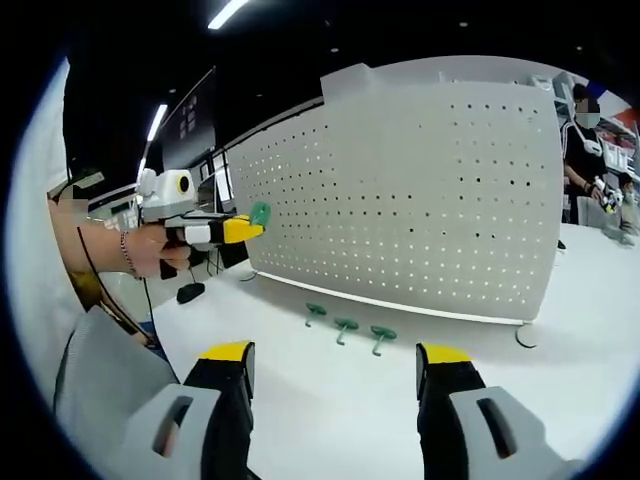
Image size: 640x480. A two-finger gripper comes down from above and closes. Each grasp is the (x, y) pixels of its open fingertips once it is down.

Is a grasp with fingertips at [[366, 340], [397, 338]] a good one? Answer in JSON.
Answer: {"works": false, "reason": "slips"}

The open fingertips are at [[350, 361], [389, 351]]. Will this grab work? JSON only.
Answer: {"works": false, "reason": "misses"}

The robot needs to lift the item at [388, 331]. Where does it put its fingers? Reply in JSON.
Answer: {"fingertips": [[364, 338], [398, 329]]}

